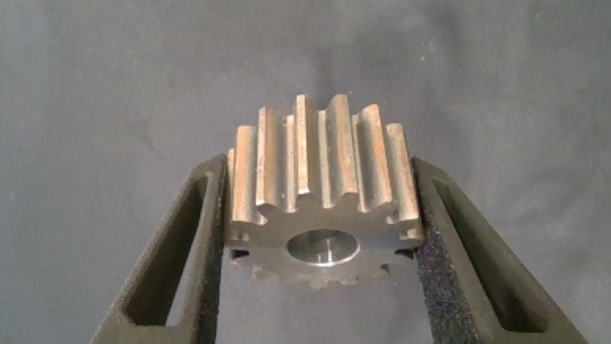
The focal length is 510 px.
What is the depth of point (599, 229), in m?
0.287
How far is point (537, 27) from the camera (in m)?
0.260
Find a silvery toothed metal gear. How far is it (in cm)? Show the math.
Location: (324, 213)
Opposite edges: (228, 190), (416, 190)
Size in the image = 416 - 228 = 188 px
Physical size ≈ 3.9 cm
Distance from the camera = focal length × physical size / size in the image = 510 × 3.9 / 188 = 10.6 cm
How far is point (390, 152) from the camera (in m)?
0.111
